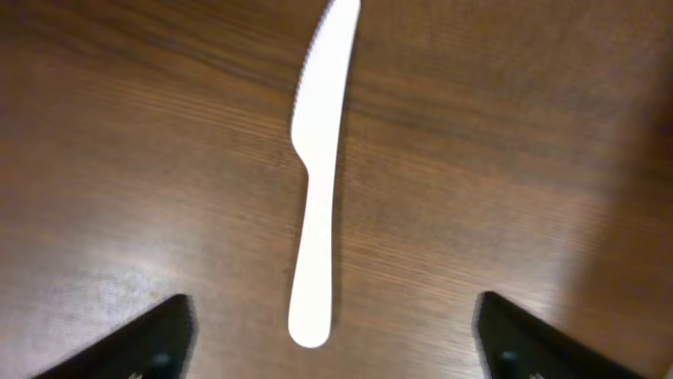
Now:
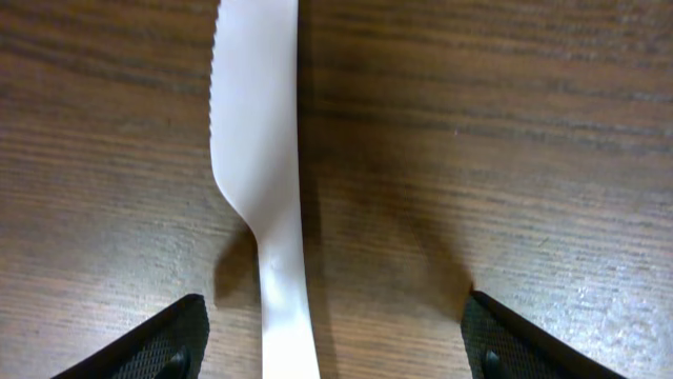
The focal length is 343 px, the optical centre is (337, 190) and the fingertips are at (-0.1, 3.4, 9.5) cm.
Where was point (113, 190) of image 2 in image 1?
[226, 139]
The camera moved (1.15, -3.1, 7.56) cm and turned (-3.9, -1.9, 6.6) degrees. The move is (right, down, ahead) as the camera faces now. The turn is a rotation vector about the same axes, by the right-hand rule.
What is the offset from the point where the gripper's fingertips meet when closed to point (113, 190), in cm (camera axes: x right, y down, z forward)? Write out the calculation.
In image 1: (226, 139)
Lens distortion: small
With the camera's turn undone = (226, 139) rotated by (3.9, 1.9, -6.6) degrees = (231, 128)
Disparity in x = 231 - 113 = 118 px
Pixels from centre = 231 - 337 = -106 px
Depth = (focal length × move right - pixels from centre × move ahead) / disparity = (343 × 1.15 - (-106) × 7.56) / 118 = (394.45 - (-801.36)) / 118 = 1195.81 / 118 = 10.1 cm
Right of the camera = (x - centre x) × depth / focal length = (113 - 337) × 10.1 / 343 = -6.6 cm
Down from the camera = (y - centre y) × depth / focal length = (190 - 190) × 10.1 / 343 = 0.0 cm
Offset = (right, down, depth) - fingertips = (-6.6, 0.0, 10.1) - (-0.1, 3.4, 9.5) = (-6.5, -3.4, 0.6) cm
If I closed now, would that point be between the fingertips? no
